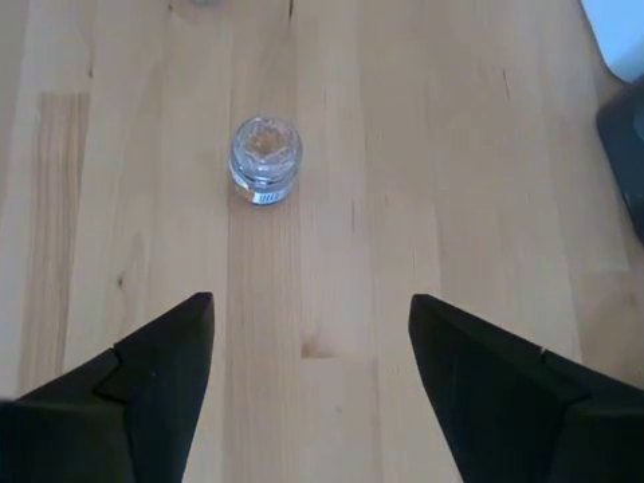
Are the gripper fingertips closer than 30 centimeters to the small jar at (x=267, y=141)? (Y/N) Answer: Y.
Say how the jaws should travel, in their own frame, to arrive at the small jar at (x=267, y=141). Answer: 1.5 centimeters left, 2.2 centimeters up and 14.5 centimeters forward.
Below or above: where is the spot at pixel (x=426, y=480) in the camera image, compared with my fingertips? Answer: Below.
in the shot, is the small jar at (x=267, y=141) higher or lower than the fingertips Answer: Higher.
